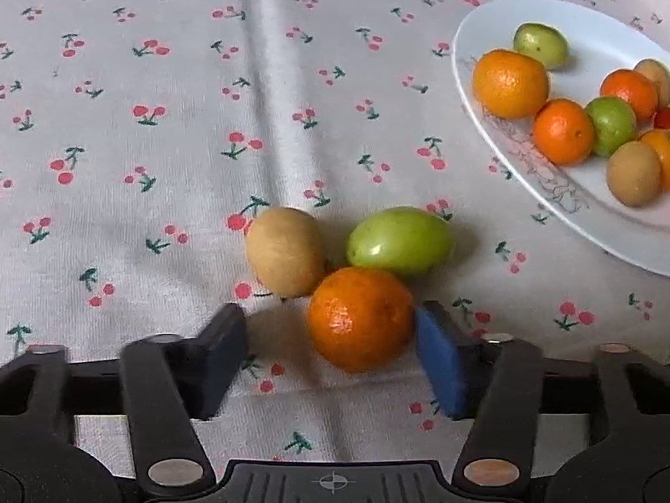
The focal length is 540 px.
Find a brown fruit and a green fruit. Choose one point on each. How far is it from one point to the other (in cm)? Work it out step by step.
Brown fruit: pixel (285, 250), depth ≈ 16.6 cm
Green fruit: pixel (398, 240), depth ≈ 17.3 cm
Difference in the image plane ≈ 3.6 cm
Depth difference = 17.3 - 16.6 = 0.7 cm
Distance = sqrt(difference in the image plane^2 + depth difference^2) = sqrt(3.6^2 + 0.7^2) = 3.7 cm
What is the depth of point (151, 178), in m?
0.198
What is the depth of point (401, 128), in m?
0.238
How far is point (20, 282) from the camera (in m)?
0.159
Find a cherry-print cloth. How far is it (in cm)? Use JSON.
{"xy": [103, 89], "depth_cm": 22.1}
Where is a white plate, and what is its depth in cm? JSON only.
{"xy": [543, 183], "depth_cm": 21.2}
